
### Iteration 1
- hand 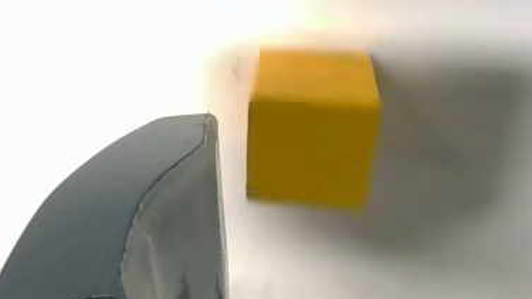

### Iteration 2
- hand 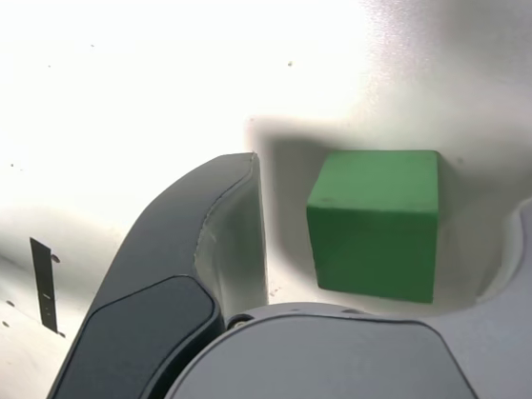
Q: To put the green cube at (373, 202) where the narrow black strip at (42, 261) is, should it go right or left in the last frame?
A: left
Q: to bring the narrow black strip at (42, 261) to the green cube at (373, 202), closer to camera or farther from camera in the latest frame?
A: closer
